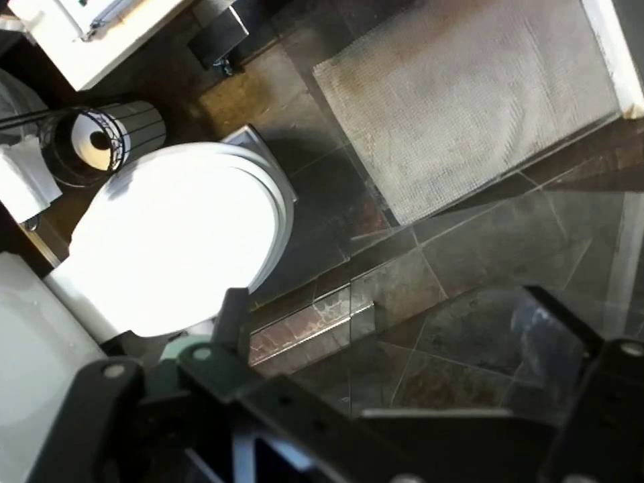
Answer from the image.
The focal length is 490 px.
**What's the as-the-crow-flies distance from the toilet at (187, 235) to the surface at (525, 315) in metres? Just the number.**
0.89

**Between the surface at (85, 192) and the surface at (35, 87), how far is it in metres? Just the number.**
0.29

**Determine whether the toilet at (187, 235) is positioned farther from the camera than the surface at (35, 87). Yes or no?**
No.

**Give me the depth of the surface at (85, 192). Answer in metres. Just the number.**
1.32

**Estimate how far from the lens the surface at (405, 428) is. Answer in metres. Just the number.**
0.10

